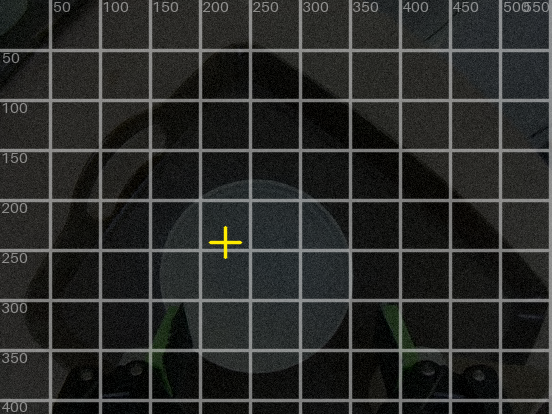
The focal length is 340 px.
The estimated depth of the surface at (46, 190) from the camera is 24cm.
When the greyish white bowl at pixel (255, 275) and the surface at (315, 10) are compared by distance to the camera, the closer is the greyish white bowl at pixel (255, 275).
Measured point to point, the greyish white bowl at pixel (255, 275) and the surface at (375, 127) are 15cm apart.
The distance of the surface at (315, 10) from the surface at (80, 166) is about 27cm.
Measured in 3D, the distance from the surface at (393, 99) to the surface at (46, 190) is 32cm.
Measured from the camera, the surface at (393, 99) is 29cm away.
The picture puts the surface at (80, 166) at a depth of 25cm.
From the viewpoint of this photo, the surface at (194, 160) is 26cm away.
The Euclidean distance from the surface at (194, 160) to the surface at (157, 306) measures 11cm.
